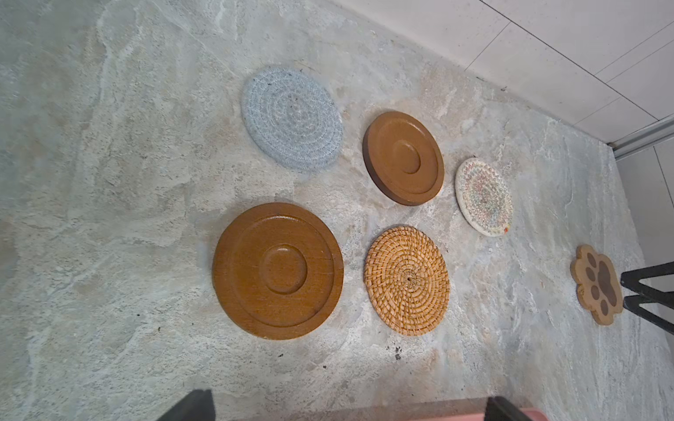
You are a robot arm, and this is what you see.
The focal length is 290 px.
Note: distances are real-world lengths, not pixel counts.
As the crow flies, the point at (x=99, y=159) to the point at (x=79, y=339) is 12.0 centimeters.
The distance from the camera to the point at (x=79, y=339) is 19.3 centimeters.
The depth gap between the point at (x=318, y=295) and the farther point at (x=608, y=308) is 18.3 centimeters.
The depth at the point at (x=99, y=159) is 23.3 centimeters.
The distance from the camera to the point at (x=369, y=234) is 30.7 centimeters.
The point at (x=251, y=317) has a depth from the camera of 22.8 centimeters.
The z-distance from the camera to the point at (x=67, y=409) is 18.0 centimeters.
